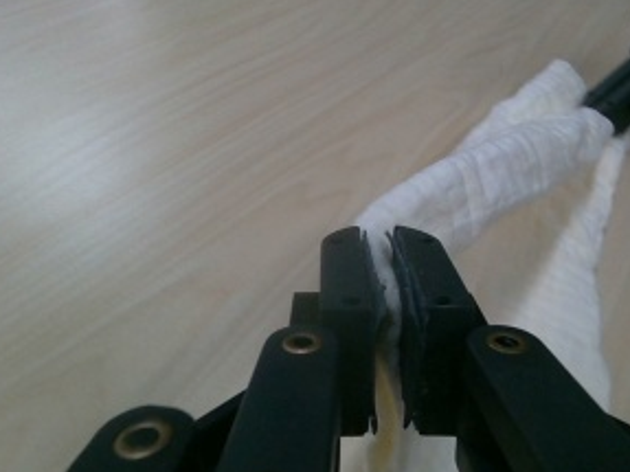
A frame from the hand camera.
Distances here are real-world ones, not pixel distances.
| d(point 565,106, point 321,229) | 0.167 meters |
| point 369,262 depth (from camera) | 0.093 meters |
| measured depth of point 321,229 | 0.226 meters |
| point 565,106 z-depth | 0.272 meters |
